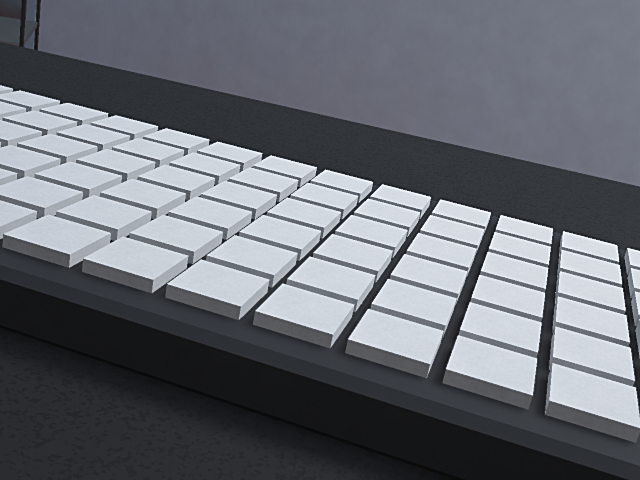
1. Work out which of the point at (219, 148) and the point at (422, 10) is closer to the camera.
The point at (219, 148)
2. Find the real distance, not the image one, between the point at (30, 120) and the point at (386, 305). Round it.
Approximately 14 centimeters
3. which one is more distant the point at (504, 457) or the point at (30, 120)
The point at (30, 120)
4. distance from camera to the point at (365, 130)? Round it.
Approximately 41 centimeters
